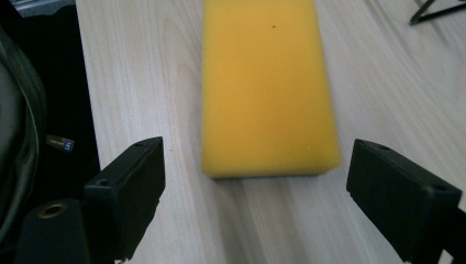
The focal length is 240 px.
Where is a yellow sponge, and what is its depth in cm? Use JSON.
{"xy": [269, 133], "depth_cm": 12.3}
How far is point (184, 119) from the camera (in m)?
0.163
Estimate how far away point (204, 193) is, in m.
0.149
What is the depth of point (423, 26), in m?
0.174
